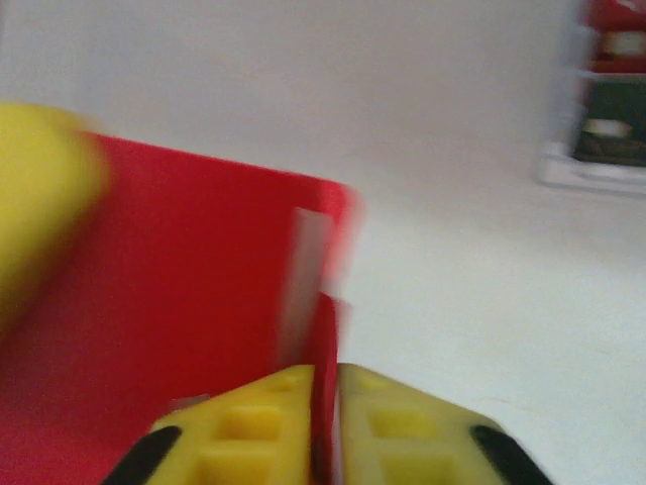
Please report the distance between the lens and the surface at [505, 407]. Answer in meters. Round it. about 0.19 m
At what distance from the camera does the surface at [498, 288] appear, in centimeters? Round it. about 19 cm
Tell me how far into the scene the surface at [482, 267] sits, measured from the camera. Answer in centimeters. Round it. about 20 cm
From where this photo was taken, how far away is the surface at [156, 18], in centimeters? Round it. about 32 cm
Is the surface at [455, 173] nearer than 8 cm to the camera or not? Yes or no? no
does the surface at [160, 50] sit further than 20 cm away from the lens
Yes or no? yes
